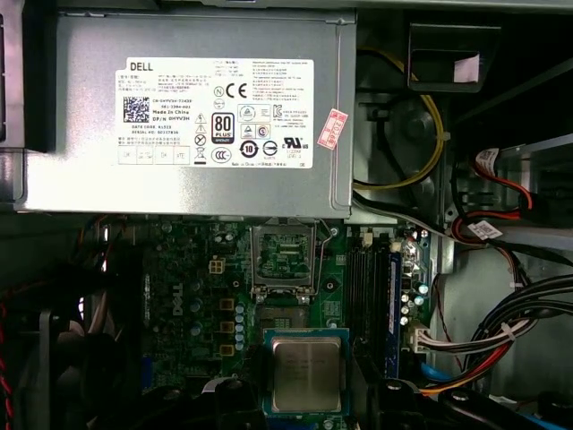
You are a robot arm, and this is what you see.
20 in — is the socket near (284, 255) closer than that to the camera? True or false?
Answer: True.
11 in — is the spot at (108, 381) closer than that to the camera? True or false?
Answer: True.
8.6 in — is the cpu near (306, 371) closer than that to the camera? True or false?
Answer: True.
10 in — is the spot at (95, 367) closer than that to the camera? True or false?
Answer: True.
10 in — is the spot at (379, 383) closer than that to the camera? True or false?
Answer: True.
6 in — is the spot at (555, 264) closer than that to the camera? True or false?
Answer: False.
